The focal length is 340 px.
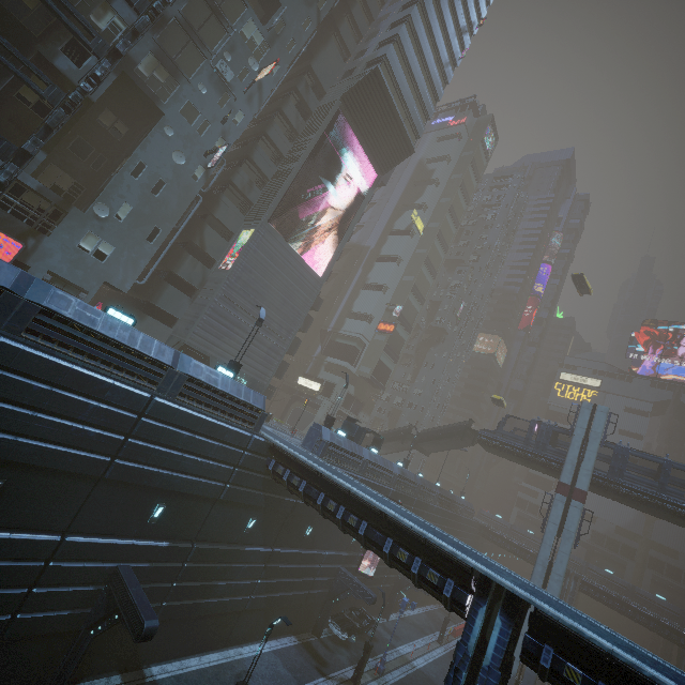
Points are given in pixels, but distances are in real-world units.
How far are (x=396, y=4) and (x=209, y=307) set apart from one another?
38.9 metres

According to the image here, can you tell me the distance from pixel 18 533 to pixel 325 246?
33.1 meters

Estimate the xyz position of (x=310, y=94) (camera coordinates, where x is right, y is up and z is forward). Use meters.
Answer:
(-3.15, 24.69, 34.12)

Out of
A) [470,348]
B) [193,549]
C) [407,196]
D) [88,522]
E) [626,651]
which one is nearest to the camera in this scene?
[626,651]

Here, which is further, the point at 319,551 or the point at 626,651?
the point at 319,551

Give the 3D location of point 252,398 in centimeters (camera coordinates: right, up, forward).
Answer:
(-509, -316, 1927)

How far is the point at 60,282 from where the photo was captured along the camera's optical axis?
2172 centimetres

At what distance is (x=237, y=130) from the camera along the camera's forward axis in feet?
91.5

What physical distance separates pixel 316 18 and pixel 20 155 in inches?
1100

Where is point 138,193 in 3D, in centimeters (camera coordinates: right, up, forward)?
(-1409, 1032, 2367)

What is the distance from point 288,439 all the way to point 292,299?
13.7 m

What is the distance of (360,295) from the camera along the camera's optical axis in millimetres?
60031

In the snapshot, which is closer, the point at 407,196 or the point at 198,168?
the point at 198,168

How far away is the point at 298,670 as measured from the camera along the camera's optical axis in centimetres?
2169

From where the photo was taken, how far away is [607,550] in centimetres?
7494

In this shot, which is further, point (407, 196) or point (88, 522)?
point (407, 196)

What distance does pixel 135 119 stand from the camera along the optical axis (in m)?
26.2

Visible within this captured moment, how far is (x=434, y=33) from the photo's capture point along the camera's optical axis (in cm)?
3706

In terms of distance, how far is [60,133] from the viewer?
21344mm

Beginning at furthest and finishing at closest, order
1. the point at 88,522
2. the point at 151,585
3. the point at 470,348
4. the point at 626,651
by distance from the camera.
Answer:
1. the point at 470,348
2. the point at 151,585
3. the point at 88,522
4. the point at 626,651

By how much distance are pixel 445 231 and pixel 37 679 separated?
226 feet

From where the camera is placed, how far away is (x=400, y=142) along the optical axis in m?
37.2

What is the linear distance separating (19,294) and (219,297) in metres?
16.4
